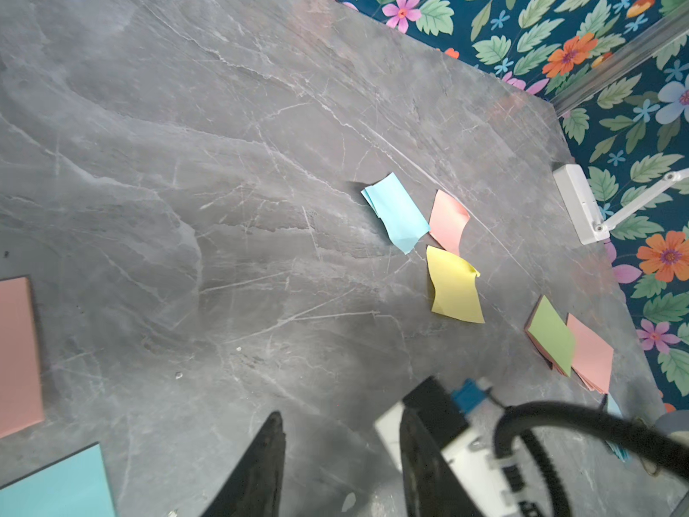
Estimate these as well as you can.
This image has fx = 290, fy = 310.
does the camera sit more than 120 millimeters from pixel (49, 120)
Yes
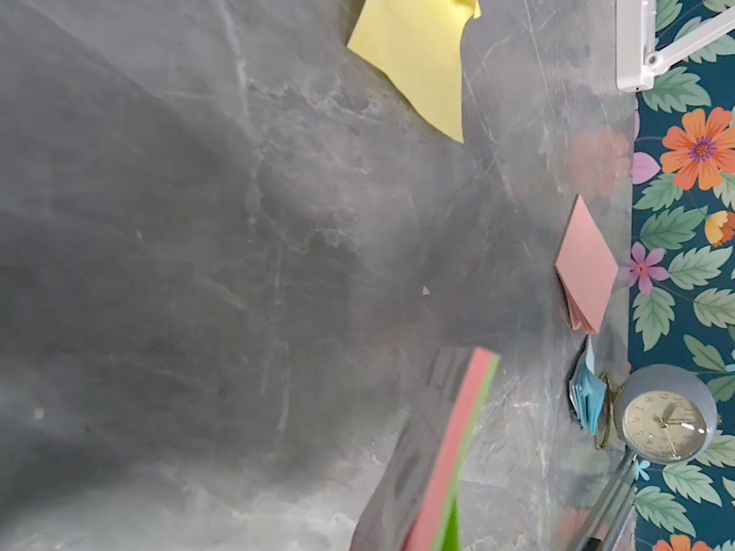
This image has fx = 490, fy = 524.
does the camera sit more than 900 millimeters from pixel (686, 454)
No
